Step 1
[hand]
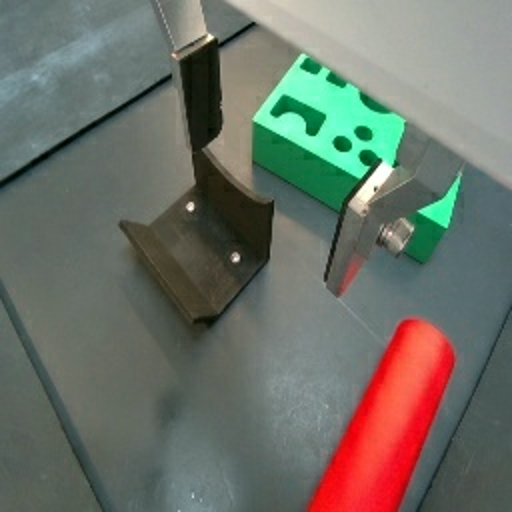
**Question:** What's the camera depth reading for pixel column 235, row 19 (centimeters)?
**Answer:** 54.0

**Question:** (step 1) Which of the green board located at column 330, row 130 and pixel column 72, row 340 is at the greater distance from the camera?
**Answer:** green board located at column 330, row 130

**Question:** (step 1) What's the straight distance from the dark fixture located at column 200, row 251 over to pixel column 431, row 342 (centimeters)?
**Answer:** 22.7

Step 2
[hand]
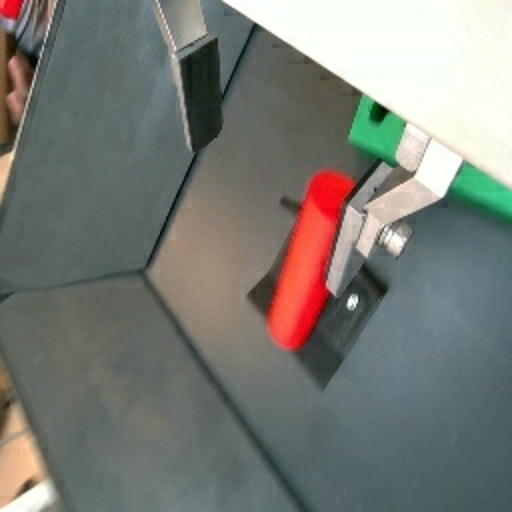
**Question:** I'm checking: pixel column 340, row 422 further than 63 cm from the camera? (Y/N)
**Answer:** N

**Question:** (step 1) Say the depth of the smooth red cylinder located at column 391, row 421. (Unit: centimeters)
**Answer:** 23.5

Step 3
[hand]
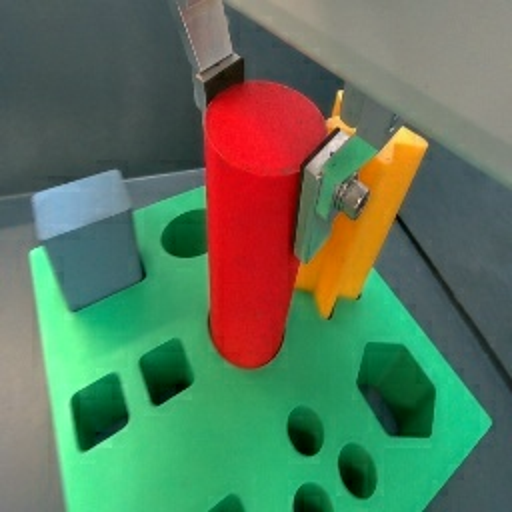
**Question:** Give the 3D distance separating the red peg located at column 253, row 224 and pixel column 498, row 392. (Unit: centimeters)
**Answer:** 26.7

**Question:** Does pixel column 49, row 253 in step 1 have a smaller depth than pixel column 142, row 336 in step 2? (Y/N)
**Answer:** Y

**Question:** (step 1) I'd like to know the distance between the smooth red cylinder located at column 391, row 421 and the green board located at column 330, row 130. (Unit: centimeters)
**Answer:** 24.3

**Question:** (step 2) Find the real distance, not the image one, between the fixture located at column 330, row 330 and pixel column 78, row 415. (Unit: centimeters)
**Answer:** 33.9

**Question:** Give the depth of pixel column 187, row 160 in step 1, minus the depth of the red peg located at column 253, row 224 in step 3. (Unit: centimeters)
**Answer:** 28.5

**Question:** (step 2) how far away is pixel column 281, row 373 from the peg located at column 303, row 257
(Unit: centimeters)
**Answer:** 17.0

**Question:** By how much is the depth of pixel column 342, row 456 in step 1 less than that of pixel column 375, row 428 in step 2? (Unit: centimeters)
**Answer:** 11.2

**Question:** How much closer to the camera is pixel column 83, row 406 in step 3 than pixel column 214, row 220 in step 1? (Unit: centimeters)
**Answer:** 17.6

